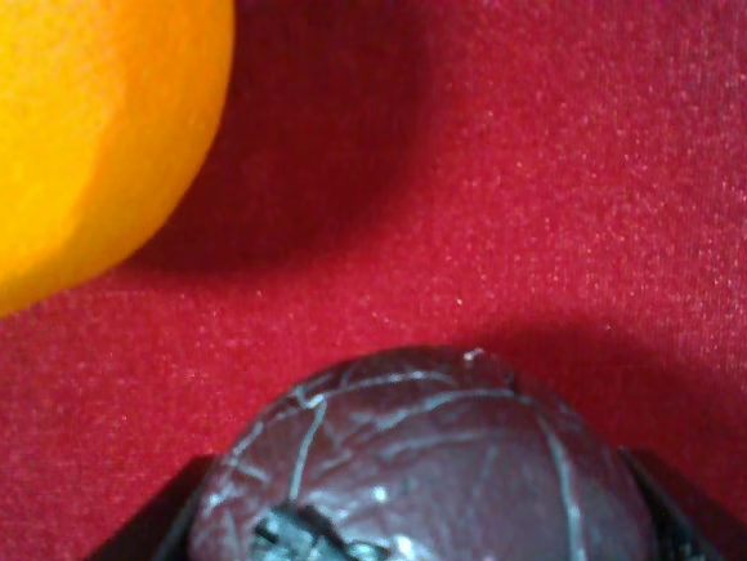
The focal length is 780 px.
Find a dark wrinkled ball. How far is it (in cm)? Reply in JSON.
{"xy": [434, 458], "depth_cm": 8.0}
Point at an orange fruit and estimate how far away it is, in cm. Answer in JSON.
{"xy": [102, 93], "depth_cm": 7.8}
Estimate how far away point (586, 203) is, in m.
0.14
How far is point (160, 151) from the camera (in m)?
0.09
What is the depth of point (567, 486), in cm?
8.1
